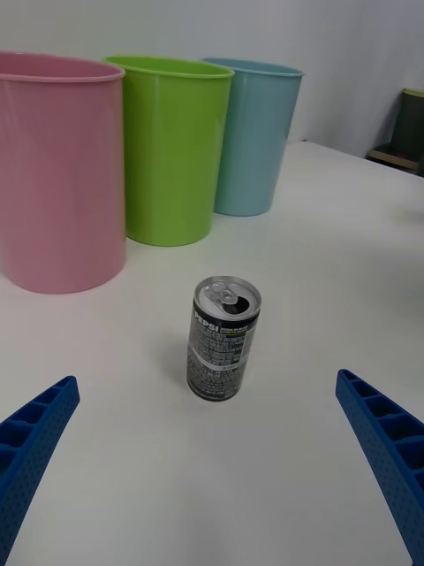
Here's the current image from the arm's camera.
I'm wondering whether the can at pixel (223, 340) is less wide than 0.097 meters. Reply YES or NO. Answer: YES
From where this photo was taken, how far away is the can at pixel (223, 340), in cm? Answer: 26.0 centimeters
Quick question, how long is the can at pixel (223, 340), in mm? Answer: 110 millimeters
